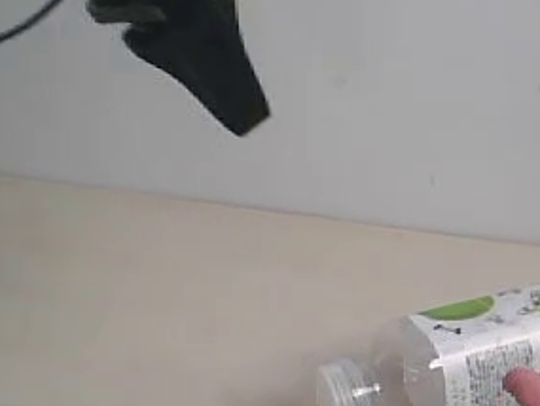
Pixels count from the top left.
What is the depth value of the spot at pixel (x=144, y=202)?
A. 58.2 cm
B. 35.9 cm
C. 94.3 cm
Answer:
C
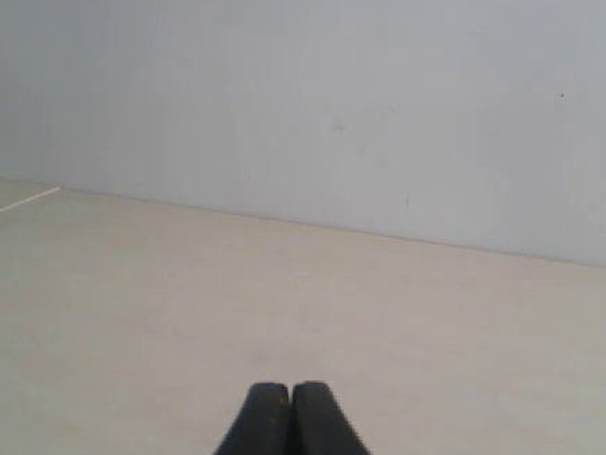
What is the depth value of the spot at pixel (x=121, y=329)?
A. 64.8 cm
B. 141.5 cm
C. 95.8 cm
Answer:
A
